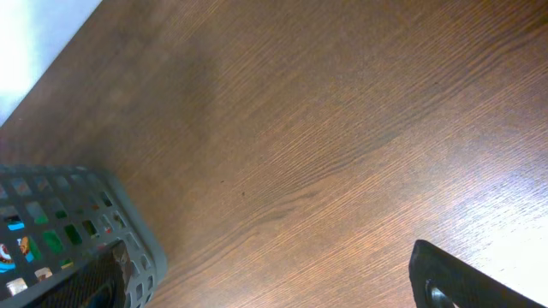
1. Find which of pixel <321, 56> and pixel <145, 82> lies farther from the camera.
pixel <145, 82>
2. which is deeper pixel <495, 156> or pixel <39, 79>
pixel <39, 79>
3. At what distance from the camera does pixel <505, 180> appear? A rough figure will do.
~294 mm
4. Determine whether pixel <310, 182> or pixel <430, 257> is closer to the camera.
pixel <430, 257>
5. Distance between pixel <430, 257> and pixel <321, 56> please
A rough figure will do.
~296 mm
